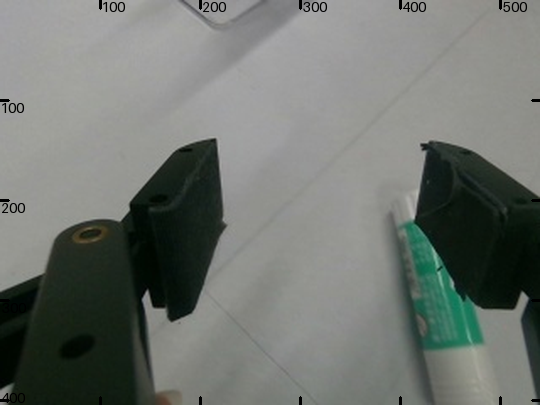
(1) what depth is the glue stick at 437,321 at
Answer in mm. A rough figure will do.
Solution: approx. 148 millimeters
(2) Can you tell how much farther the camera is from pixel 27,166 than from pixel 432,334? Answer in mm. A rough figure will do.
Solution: approx. 40 millimeters
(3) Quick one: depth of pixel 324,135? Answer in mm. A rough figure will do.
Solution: approx. 205 millimeters
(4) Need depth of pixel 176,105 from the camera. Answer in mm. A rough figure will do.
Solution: approx. 207 millimeters
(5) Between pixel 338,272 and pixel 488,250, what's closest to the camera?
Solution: pixel 488,250
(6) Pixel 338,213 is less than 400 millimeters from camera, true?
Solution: yes
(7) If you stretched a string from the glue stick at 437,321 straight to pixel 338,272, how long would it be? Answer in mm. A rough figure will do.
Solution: approx. 49 millimeters
